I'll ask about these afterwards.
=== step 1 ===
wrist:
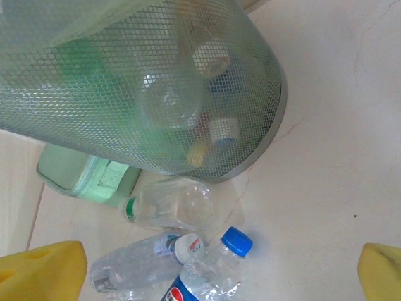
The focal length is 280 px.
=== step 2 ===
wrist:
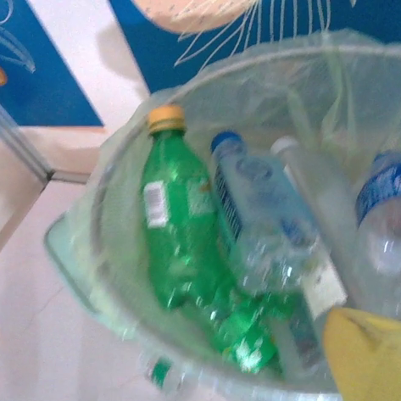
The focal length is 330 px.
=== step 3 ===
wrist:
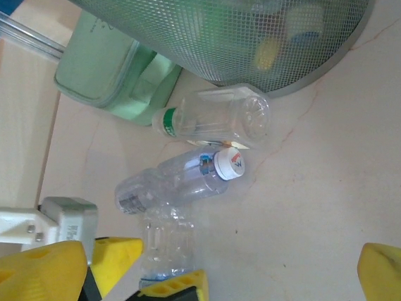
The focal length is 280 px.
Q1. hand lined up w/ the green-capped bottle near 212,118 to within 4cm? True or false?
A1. true

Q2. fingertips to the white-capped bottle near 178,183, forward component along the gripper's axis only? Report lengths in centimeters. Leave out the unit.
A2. 18.6

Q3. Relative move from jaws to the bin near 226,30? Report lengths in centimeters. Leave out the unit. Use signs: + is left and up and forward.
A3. (-0.4, 6.4, 15.7)

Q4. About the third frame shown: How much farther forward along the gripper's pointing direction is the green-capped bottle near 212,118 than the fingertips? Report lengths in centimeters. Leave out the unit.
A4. 20.0

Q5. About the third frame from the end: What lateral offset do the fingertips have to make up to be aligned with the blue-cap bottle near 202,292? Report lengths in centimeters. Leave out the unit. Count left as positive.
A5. 1.7

